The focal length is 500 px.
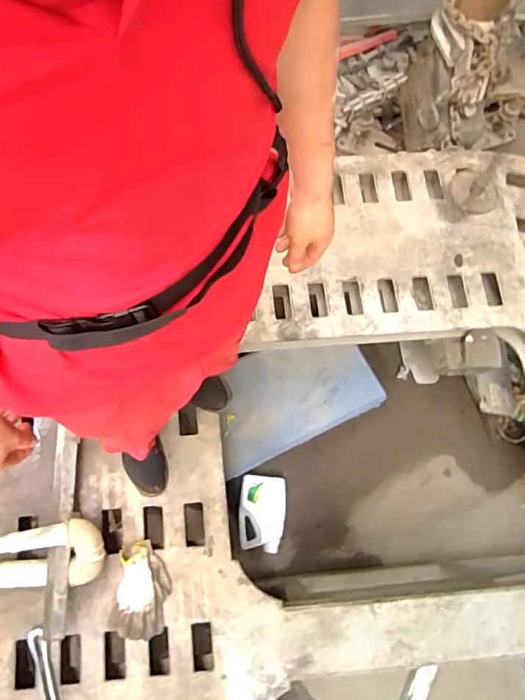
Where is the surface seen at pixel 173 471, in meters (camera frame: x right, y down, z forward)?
(-0.255, 0.320, 1.368)

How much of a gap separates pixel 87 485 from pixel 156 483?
0.188 meters

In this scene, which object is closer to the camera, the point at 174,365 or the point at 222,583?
the point at 174,365

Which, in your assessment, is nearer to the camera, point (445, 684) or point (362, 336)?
point (362, 336)

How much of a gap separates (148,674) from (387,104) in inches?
93.69

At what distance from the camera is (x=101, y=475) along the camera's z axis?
1.330 metres

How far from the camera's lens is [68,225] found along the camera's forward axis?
277 mm

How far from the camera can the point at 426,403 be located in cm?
208.5

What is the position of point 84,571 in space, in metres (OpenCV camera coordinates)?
(-0.442, 0.529, 1.214)

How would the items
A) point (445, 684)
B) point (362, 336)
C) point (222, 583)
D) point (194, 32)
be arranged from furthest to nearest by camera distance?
1. point (445, 684)
2. point (362, 336)
3. point (222, 583)
4. point (194, 32)

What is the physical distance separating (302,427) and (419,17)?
1.744 m

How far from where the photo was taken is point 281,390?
1910mm

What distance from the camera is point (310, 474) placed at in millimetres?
1985

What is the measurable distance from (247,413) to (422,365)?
74.3 centimetres

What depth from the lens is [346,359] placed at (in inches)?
77.01

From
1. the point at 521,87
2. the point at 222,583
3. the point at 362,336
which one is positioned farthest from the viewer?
the point at 521,87

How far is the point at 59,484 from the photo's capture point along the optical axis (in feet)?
4.101

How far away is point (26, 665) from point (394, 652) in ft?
2.994

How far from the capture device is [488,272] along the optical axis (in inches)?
66.42

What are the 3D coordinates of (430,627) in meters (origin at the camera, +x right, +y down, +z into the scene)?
(0.410, 0.694, 1.394)

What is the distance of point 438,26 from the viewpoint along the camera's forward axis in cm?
166.9

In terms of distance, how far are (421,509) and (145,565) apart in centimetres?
110.7
